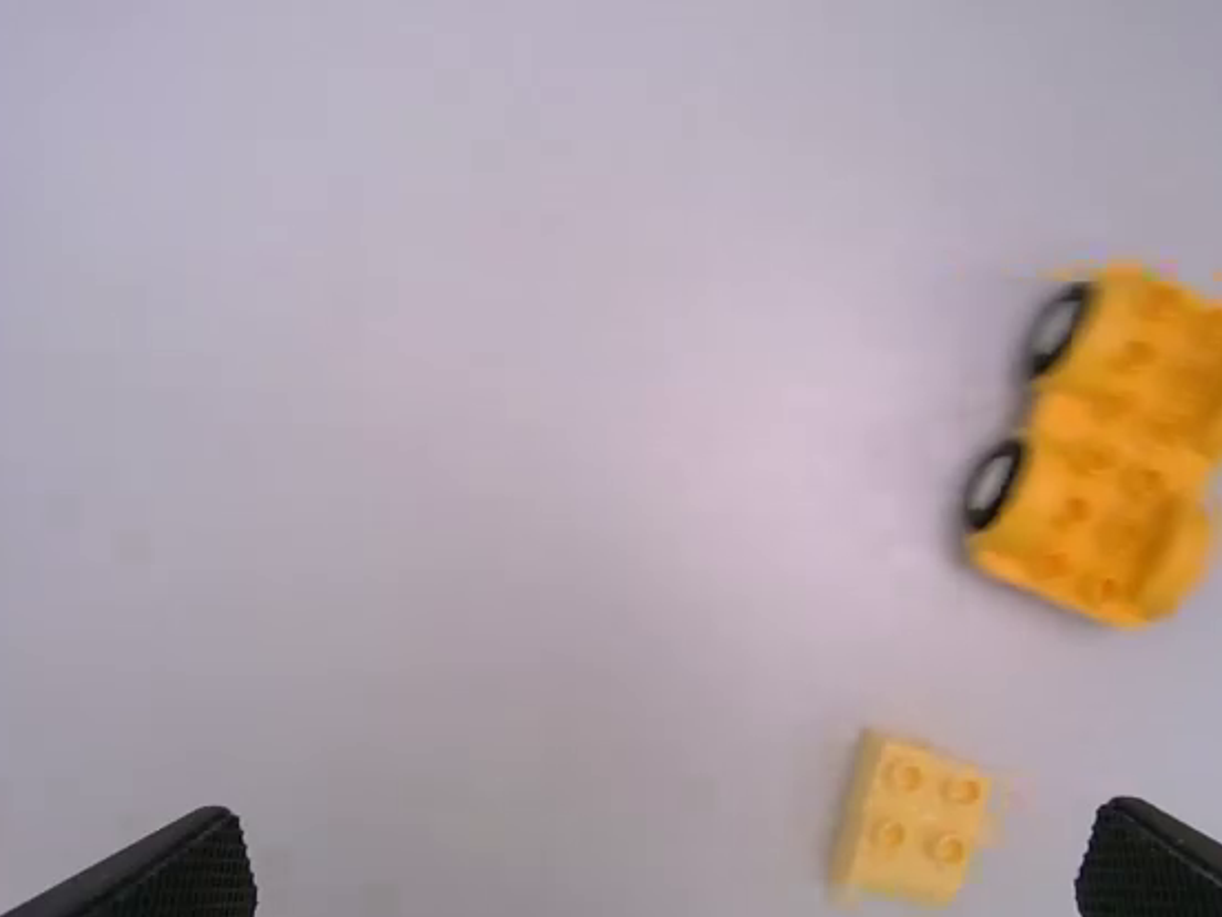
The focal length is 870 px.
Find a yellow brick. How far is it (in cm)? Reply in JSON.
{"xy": [915, 816], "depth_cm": 23.5}
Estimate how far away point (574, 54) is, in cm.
25.4
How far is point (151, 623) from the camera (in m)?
0.251
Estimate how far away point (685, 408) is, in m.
0.254
